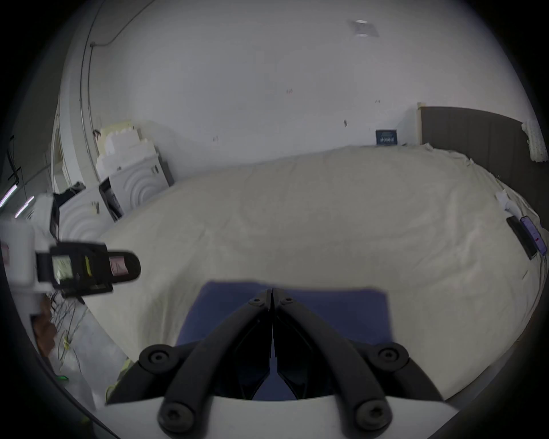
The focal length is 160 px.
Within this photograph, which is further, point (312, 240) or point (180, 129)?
point (180, 129)

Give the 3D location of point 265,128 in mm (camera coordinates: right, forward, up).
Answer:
(-66, 1050, 655)

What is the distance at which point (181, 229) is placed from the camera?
42.4 centimetres

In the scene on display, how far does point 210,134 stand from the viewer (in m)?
1.130

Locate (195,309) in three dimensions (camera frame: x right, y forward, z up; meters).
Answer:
(-0.117, 0.198, -0.132)

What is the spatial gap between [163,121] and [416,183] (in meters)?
1.829

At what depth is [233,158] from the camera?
3.987ft

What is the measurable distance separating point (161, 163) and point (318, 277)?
70.68 inches

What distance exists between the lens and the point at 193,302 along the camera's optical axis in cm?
21.2

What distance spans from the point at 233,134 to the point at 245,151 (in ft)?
0.547

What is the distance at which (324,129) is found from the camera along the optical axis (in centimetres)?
97.7

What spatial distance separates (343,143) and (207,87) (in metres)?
1.119

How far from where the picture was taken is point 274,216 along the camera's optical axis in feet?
1.229

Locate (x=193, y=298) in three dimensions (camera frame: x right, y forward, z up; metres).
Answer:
(-0.129, 0.218, -0.125)

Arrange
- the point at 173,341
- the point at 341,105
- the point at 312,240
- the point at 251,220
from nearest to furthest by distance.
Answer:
the point at 173,341 → the point at 312,240 → the point at 251,220 → the point at 341,105

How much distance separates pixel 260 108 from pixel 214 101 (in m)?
0.388

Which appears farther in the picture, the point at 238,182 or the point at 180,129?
the point at 180,129

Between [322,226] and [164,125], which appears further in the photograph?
[164,125]

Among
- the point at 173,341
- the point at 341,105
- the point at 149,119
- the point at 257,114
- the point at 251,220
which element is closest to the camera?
the point at 173,341

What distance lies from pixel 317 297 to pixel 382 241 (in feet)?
0.488

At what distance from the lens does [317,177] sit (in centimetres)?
52.5

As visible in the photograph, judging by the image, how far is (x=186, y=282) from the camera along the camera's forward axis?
24.9cm

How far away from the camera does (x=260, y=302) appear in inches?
3.37
